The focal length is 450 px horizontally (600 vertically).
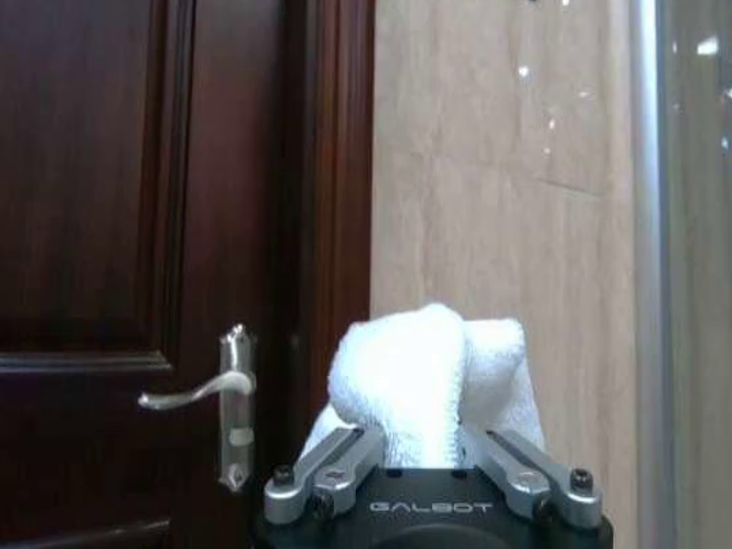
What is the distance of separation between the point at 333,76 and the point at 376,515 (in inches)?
16.69

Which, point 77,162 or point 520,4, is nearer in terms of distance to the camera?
point 77,162

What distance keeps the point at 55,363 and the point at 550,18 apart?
2.333 feet

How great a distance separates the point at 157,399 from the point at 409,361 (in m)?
0.367

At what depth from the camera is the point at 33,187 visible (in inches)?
18.23

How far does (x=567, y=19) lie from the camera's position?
0.664 meters

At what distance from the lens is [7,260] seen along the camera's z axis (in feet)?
1.487

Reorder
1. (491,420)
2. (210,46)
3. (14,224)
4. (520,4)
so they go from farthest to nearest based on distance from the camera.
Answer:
(520,4) > (210,46) > (14,224) > (491,420)

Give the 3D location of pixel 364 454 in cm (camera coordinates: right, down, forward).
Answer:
(0.0, 4.3, 14.3)

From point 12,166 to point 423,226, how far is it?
1.392 ft

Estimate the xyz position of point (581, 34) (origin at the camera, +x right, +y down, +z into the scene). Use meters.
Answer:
(0.343, -0.285, 0.677)

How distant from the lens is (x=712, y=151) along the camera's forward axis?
2.704ft

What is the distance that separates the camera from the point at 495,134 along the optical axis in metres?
0.591

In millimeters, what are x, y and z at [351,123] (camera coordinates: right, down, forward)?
(-14, -124, 484)

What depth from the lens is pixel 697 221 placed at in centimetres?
77.5

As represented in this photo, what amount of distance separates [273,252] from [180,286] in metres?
0.107

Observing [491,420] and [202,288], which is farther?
[202,288]

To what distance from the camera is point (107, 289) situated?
484 mm

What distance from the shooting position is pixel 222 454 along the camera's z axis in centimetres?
51.3

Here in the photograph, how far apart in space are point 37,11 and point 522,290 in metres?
0.603

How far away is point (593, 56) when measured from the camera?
68.7 centimetres

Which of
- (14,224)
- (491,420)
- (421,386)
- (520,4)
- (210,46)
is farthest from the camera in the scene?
(520,4)

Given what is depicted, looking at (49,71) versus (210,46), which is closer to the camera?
(49,71)
